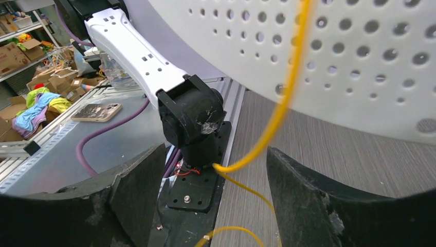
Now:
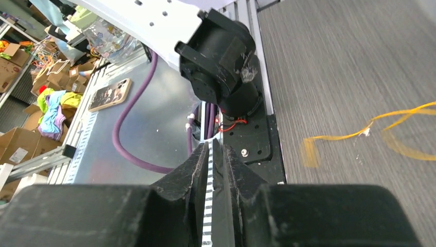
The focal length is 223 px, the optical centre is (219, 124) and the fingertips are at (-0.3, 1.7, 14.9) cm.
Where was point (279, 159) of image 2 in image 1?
[214, 214]
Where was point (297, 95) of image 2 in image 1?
[249, 165]
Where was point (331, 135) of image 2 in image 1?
[263, 207]
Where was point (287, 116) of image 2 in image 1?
[235, 179]
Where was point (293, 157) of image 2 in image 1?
[226, 216]
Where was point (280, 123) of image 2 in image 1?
[227, 184]
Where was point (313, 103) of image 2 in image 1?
[259, 176]
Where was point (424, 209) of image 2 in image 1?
out of view
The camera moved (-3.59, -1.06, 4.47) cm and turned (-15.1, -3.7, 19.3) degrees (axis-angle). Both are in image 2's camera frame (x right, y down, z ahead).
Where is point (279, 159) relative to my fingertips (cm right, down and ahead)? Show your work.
In image 1: (214, 214)
Lens distortion: small
With the camera's turn undone = (214, 214) rotated by (15.1, 3.7, -19.3) degrees = (247, 147)
Shift in x = 247 − 279 = -32 px
Pixels from centre = 247 − 219 = 28 px
Depth = (focal length × move right − pixels from centre × move ahead) / shift = (223 × (-3.59) − 28 × 4.47) / (-32) = (-800.57 − 125.16) / (-32) = -925.73 / (-32) = 28.9 cm
Right of the camera = (x − centre x) × depth / focal length = (279 − 219) × 28.9 / 223 = 7.8 cm
Down from the camera = (y − centre y) × depth / focal length = (159 − 124) × 28.9 / 223 = 4.5 cm
Offset = (right, down, depth) − fingertips = (7.8, 4.5, 28.9) − (-0.3, 1.7, 14.9) = (8.1, 2.8, 14.0) cm
Would the fingertips close on that exact spot? no
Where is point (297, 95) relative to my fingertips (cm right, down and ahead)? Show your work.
In image 1: (249, 165)
Lens distortion: small
With the camera's turn undone = (249, 165) rotated by (15.1, 3.7, -19.3) degrees = (265, 92)
Shift in x = 265 − 297 = -32 px
Pixels from centre = 265 − 219 = 46 px
Depth = (focal length × move right − pixels from centre × move ahead) / shift = (223 × (-3.59) − 46 × 4.47) / (-32) = (-800.57 − 205.62) / (-32) = -1006.19 / (-32) = 31.4 cm
Right of the camera = (x − centre x) × depth / focal length = (297 − 219) × 31.4 / 223 = 11.0 cm
Down from the camera = (y − centre y) × depth / focal length = (95 − 124) × 31.4 / 223 = -4.1 cm
Offset = (right, down, depth) − fingertips = (11.0, -4.1, 31.4) − (-0.3, 1.7, 14.9) = (11.3, -5.8, 16.5) cm
Would the fingertips close on that exact spot? no
